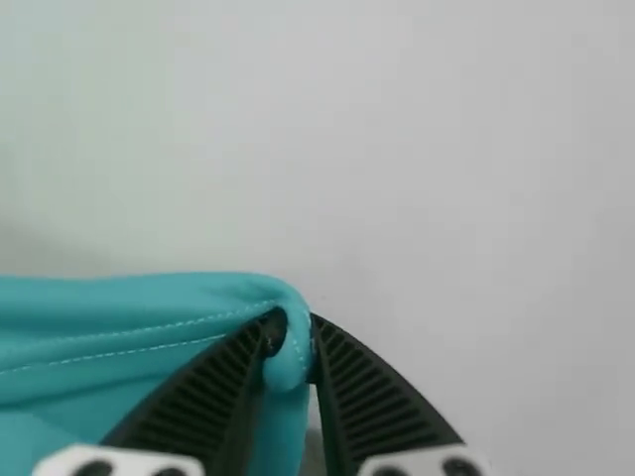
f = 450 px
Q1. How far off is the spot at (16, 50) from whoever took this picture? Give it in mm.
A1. The camera is 212 mm from the spot at (16, 50).

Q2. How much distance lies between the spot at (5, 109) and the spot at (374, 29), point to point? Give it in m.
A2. Looks like 0.186 m.

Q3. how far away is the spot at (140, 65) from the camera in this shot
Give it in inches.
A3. The spot at (140, 65) sits about 8.6 in away.

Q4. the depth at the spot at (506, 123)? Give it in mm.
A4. Around 232 mm.

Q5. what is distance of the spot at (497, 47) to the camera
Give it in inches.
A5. I'd estimate 8.4 in.

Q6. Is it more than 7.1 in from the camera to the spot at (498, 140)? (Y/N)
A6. Y

